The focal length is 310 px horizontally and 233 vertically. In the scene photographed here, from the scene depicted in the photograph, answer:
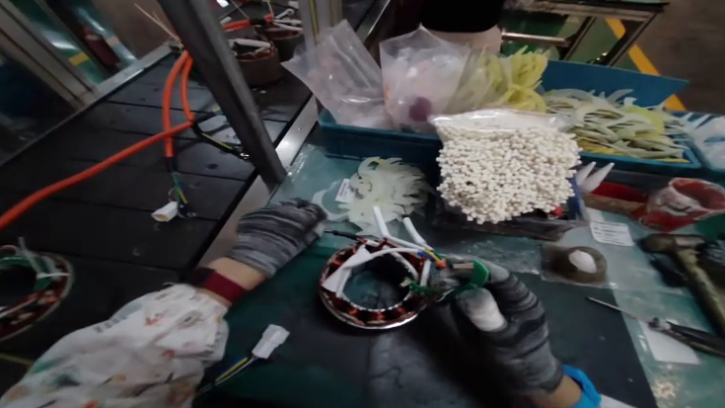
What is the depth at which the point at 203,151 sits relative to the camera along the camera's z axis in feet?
1.828

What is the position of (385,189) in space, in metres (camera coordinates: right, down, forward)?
(0.035, -0.028, 0.465)

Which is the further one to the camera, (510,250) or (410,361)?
(510,250)

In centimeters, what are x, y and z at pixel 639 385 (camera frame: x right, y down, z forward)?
(30.2, 26.4, 31.8)

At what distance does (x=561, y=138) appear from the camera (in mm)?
340

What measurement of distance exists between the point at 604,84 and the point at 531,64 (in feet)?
0.644

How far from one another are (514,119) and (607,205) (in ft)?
0.841

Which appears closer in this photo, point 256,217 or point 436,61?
point 256,217

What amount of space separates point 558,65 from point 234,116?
51.5cm

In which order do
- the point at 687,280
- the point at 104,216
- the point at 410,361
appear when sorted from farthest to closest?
the point at 104,216
the point at 687,280
the point at 410,361

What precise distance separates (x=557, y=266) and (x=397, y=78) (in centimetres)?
40.8

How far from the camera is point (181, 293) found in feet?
0.994

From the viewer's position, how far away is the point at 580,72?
497 millimetres

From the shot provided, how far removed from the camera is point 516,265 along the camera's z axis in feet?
1.340

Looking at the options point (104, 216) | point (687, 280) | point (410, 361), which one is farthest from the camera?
point (104, 216)

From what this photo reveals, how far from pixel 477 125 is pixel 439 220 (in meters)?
0.174

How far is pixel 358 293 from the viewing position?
1.265 feet

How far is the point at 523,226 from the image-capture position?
1.362ft

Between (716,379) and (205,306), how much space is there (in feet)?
1.829

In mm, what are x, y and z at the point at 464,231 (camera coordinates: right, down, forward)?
(149, 55, 443)

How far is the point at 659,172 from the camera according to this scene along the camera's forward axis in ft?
1.469

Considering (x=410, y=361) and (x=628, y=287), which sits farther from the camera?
(x=628, y=287)

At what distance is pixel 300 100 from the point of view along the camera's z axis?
2.135ft
